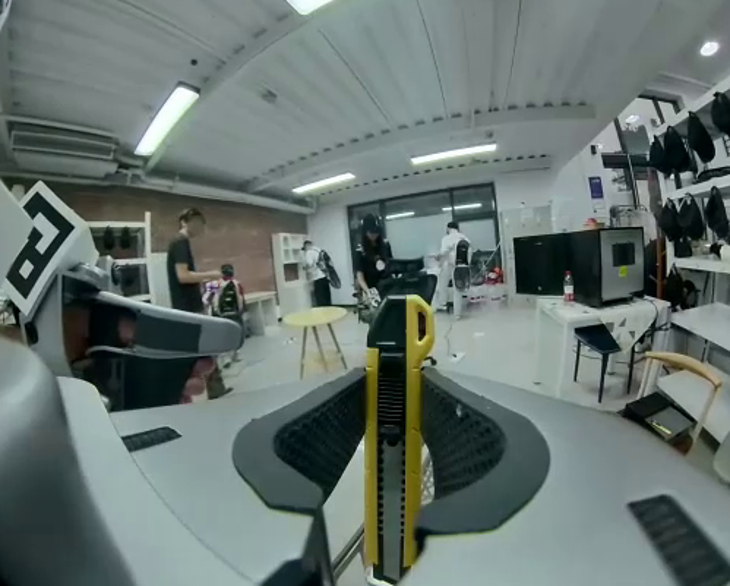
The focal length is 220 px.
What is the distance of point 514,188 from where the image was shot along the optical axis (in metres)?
3.393

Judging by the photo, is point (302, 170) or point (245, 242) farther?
point (245, 242)

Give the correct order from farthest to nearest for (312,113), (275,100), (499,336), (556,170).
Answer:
1. (556,170)
2. (499,336)
3. (312,113)
4. (275,100)

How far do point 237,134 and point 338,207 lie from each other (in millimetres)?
3033

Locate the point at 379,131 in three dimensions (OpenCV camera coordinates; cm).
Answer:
(14.9, -213.2, 246.1)

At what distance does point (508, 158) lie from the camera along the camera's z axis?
319.9 cm

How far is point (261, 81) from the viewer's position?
139.3 centimetres

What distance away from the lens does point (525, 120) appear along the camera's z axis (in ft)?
5.633

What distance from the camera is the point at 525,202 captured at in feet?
10.694

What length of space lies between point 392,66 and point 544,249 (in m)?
2.016

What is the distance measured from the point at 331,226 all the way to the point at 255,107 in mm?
3478

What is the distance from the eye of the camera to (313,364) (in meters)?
2.056

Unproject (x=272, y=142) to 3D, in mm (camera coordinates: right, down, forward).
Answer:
(-1310, -1977, 2511)

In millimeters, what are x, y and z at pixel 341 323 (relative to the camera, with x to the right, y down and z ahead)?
(-434, 557, 4119)

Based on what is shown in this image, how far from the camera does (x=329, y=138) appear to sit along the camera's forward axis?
2.577 m

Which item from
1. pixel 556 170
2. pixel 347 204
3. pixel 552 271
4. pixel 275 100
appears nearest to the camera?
pixel 552 271

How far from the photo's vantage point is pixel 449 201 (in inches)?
163.97

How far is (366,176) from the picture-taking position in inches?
165.01

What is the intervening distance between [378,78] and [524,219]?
3.224 meters

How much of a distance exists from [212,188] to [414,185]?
12.609 feet

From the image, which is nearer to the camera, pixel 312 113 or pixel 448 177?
pixel 312 113

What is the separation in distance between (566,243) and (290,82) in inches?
104.62

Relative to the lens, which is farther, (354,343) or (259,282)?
(259,282)
